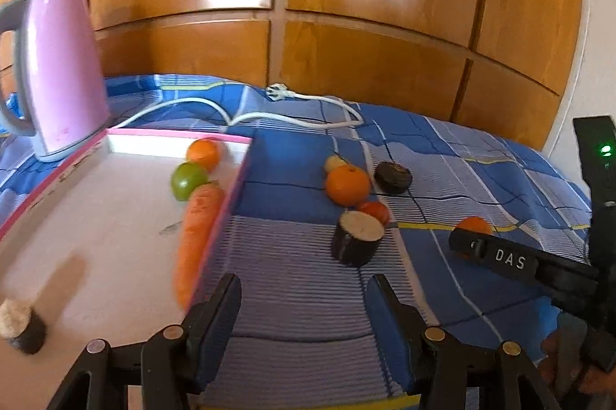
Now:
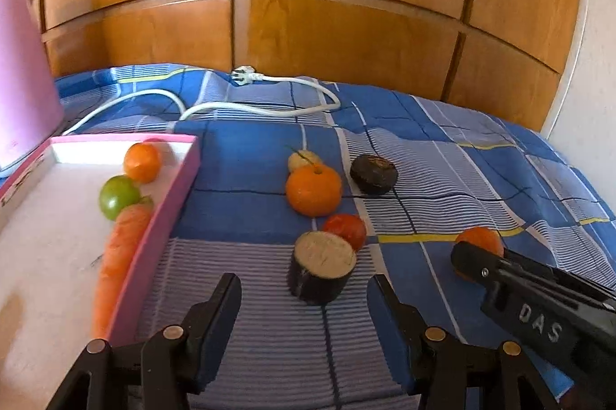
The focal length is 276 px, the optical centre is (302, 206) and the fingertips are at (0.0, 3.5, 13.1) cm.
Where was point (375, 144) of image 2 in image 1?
[393, 155]
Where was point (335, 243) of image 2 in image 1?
[369, 220]
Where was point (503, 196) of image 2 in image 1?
[500, 201]
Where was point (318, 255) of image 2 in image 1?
[358, 226]
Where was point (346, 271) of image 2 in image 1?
[379, 237]
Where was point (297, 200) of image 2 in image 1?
[334, 192]
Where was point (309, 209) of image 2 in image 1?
[344, 200]
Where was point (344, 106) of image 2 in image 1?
[366, 123]
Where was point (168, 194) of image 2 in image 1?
[236, 180]
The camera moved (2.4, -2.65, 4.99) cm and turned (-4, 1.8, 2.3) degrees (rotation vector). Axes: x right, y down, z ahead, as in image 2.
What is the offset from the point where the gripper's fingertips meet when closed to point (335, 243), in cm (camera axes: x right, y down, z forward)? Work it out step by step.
Same point in image 1: (369, 220)
Lens distortion: small
Corrected for the turn = (369, 220) rotated by (4, -1.8, -2.3) degrees = (360, 198)
Shift in y = 198 − 243 = -45 px
Pixels from centre = 198 − 206 = -8 px
Depth = (focal length × move down − pixels from centre × move ahead) / shift = (276 × (-2.65) − (-8) × 4.99) / (-45) = (-731.4 − (-39.92)) / (-45) = -691.48 / (-45) = 15.4 cm
Right of the camera = (x − centre x) × depth / focal length = (335 − 302) × 15.4 / 276 = 1.8 cm
Down from the camera = (y − centre y) × depth / focal length = (243 − 206) × 15.4 / 276 = 2.1 cm
From the fingertips = (right, down, depth) − fingertips = (1.8, 2.1, 15.4) − (0.0, 3.5, 13.1) = (1.8, -1.4, 2.3) cm
Between the fingers? no
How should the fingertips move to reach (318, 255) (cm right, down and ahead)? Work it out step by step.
Same point in image 1: (358, 226)
Lens distortion: small
Corrected for the turn = (358, 226) rotated by (4, -1.8, -2.3) degrees = (349, 205)
Shift in y = 205 − 255 = -50 px
Pixels from centre = 205 − 206 = -1 px
Depth = (focal length × move down − pixels from centre × move ahead) / shift = (276 × (-2.65) − (-1) × 4.99) / (-50) = (-731.4 − (-4.99)) / (-50) = -726.41 / (-50) = 14.5 cm
Right of the camera = (x − centre x) × depth / focal length = (318 − 302) × 14.5 / 276 = 0.8 cm
Down from the camera = (y − centre y) × depth / focal length = (255 − 206) × 14.5 / 276 = 2.6 cm
From the fingertips = (right, down, depth) − fingertips = (0.8, 2.6, 14.5) − (0.0, 3.5, 13.1) = (0.8, -0.9, 1.4) cm
Between the fingers? no
